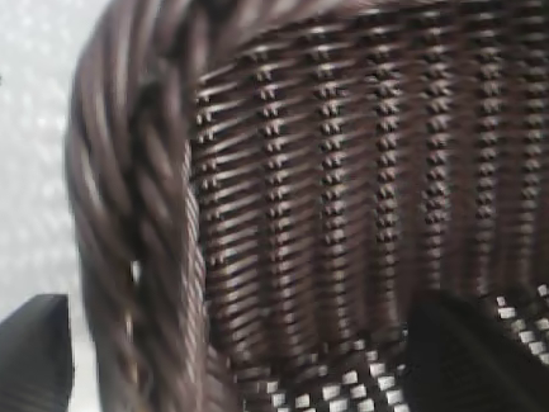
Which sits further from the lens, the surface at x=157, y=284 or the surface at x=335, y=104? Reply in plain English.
Looks like the surface at x=335, y=104.
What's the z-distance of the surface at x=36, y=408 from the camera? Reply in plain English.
10.0 centimetres or so.
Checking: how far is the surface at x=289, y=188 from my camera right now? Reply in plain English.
It's about 23.6 centimetres away.
